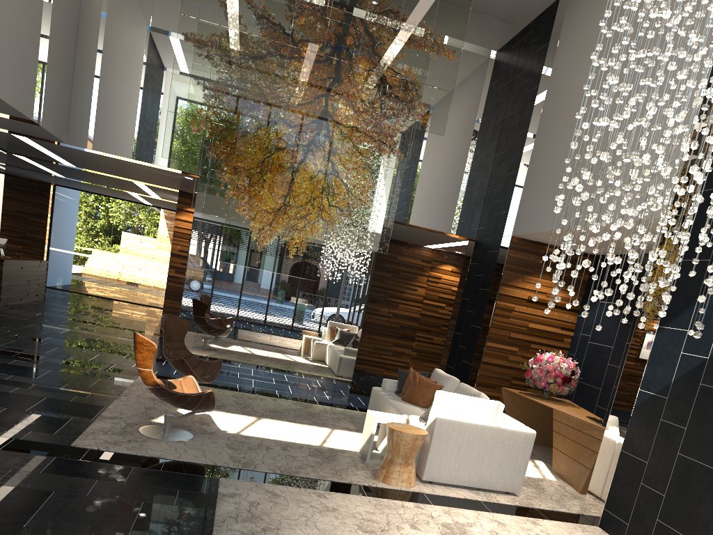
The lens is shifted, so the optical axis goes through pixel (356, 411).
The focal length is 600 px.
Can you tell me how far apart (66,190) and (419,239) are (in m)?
10.9

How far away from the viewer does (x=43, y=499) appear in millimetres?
3769

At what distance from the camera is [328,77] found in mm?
7844

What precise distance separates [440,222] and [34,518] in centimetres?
766

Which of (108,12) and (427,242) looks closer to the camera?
(108,12)

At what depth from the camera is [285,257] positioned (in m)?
8.27

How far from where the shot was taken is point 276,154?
7.95 m

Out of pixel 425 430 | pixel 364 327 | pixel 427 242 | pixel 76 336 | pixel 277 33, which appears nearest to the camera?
pixel 425 430

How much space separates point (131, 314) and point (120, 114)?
6907mm

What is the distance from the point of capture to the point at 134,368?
8.29 meters

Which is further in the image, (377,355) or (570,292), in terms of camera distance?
(377,355)

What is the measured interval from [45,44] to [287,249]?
3601mm

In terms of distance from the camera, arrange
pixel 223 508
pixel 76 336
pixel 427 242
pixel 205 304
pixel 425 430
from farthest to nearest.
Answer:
pixel 427 242 > pixel 76 336 > pixel 205 304 > pixel 425 430 > pixel 223 508

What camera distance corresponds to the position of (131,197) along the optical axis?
15.4 meters

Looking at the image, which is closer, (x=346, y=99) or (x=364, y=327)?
(x=346, y=99)

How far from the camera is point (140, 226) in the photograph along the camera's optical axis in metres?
17.1

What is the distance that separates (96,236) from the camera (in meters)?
16.9

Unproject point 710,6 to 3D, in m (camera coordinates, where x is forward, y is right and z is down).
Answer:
(3.39, 2.00, -2.29)

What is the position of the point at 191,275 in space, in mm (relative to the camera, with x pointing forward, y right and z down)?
(8977, -2472, -2037)

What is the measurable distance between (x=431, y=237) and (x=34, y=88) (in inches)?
248

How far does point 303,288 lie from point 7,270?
6.45m

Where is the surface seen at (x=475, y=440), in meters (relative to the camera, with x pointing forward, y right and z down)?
(5.68, 1.12, 0.27)

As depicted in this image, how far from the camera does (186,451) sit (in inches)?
206
